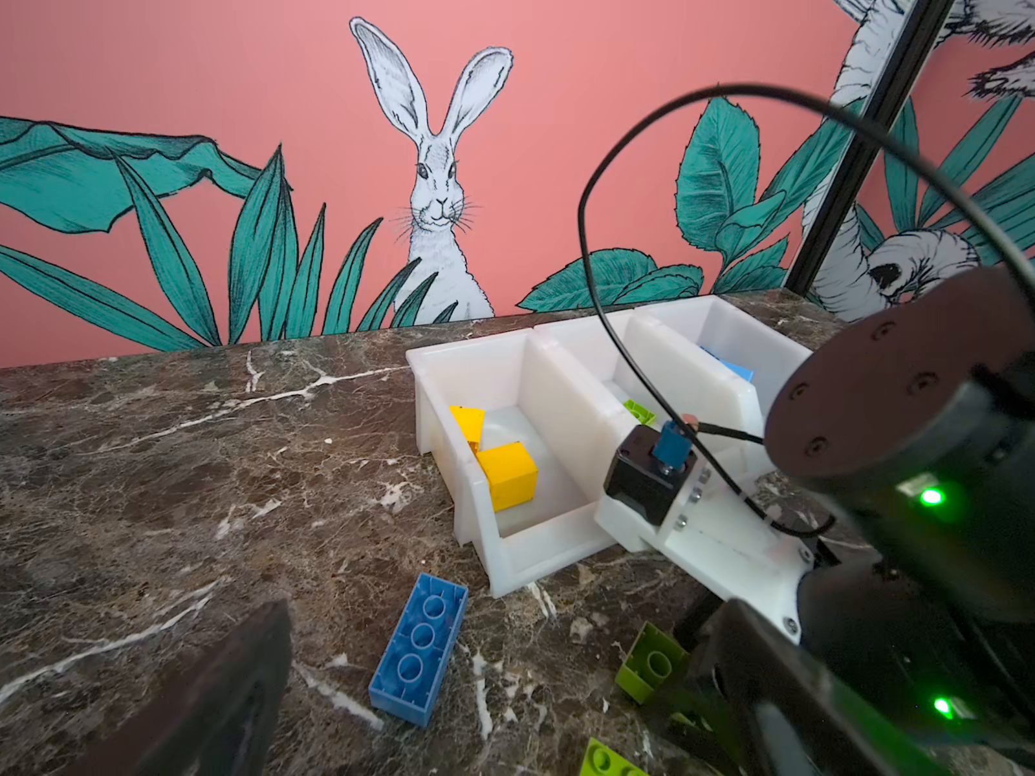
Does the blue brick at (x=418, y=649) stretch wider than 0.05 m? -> no
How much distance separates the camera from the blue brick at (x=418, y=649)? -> 0.237 m
